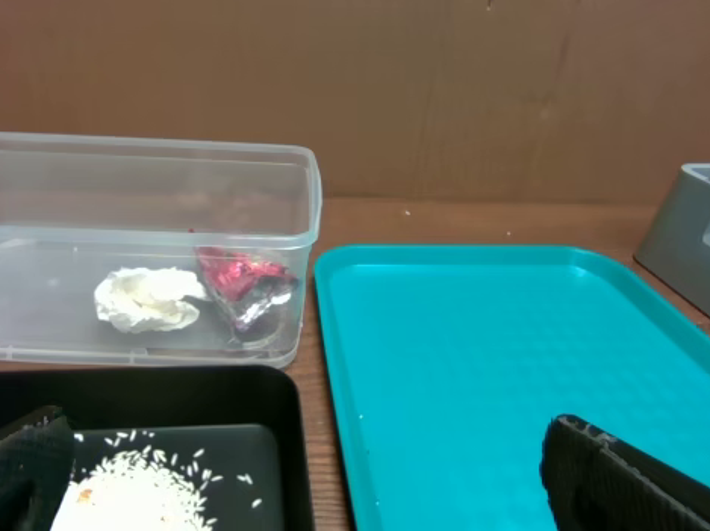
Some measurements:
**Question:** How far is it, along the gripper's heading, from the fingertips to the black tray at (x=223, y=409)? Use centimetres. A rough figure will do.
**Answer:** around 15 centimetres

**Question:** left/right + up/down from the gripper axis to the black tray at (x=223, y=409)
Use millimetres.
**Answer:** 51 millimetres to the left, then 137 millimetres down

